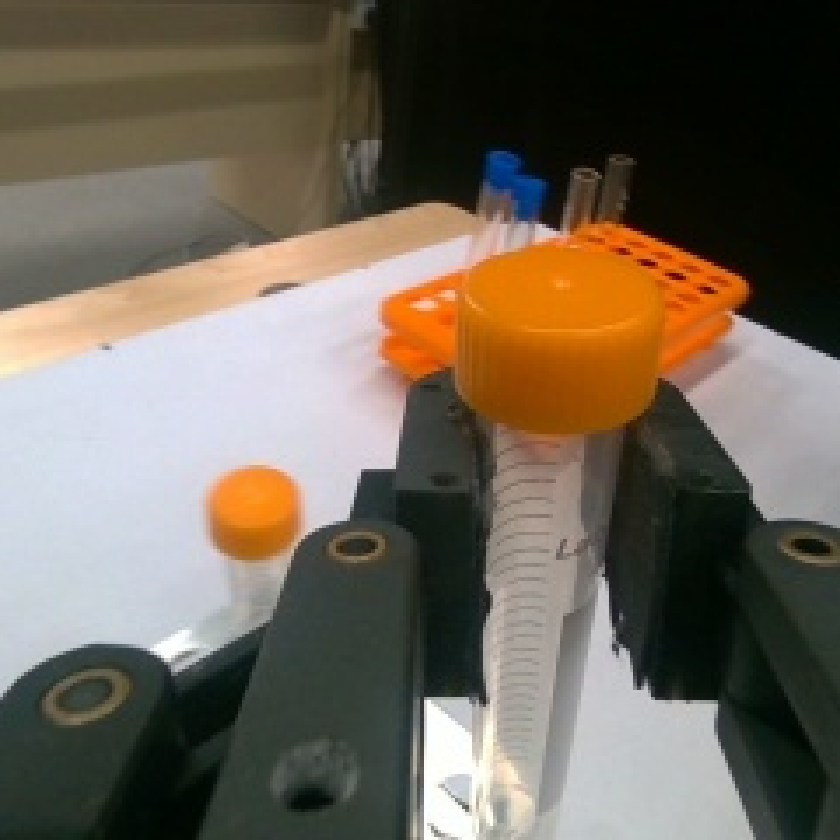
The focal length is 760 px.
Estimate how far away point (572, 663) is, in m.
0.098
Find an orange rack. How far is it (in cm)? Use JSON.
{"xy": [701, 288], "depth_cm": 50.5}
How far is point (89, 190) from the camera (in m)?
2.151
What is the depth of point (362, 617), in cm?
6.4
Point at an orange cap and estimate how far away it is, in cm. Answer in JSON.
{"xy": [558, 306], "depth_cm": 8.4}
